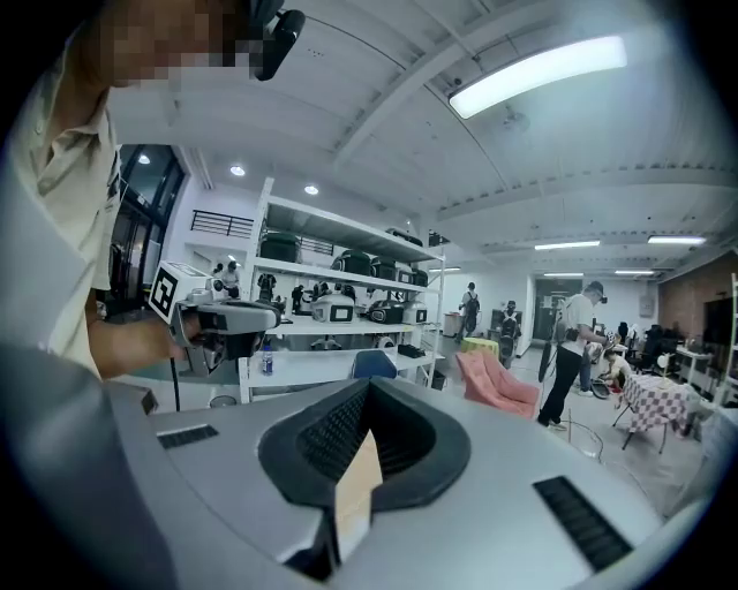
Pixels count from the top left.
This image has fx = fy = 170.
Which of these two is further from the camera: the point at column 416, row 226, the point at column 340, row 354?
the point at column 416, row 226
Which of these two is further from the camera: the point at column 427, row 207, the point at column 506, row 248?
the point at column 506, row 248
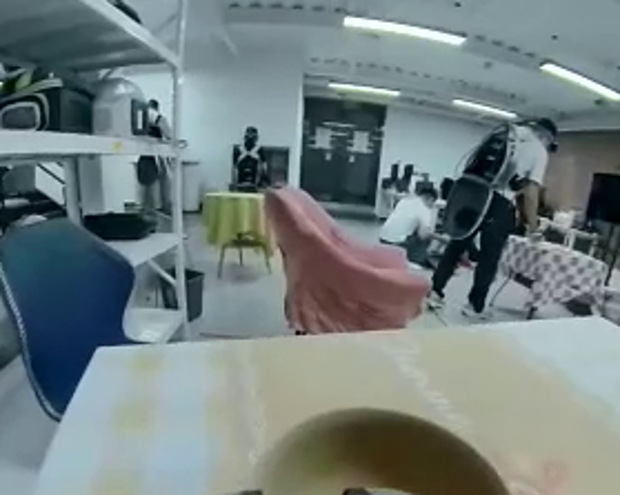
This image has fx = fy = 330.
Which of these two is further from the camera: the point at column 158, row 183, the point at column 438, row 411?
the point at column 158, row 183
Which of these two is further from the camera: the point at column 256, row 358, the point at column 465, row 123?
the point at column 465, row 123
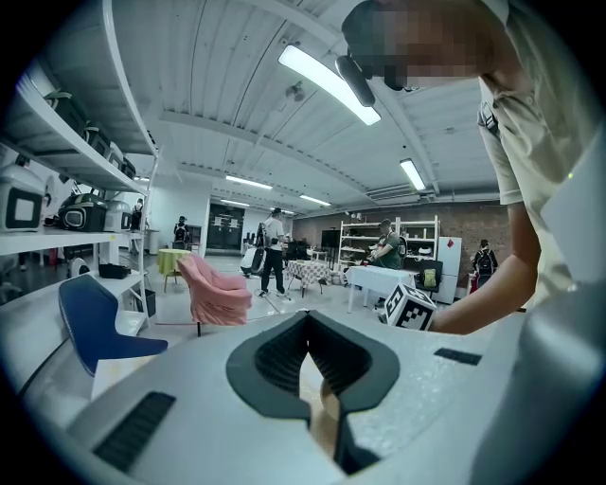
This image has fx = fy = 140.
Which of these two is further from the camera: the point at column 188, row 192, the point at column 180, row 173?
the point at column 188, row 192
Which of these two is further from the camera: the point at column 369, row 277, the point at column 201, row 331?
the point at column 369, row 277
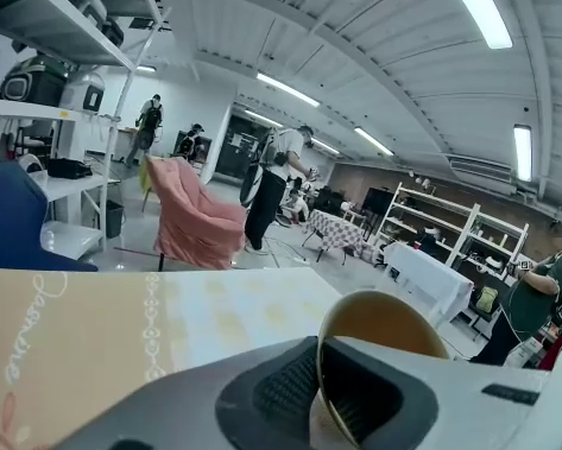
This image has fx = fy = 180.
Which of these two is further from the camera: the point at column 298, row 329, the point at column 254, row 213?
the point at column 254, row 213
Which of these two is further from the camera: the point at column 330, row 113, the point at column 383, row 118?
the point at column 330, row 113
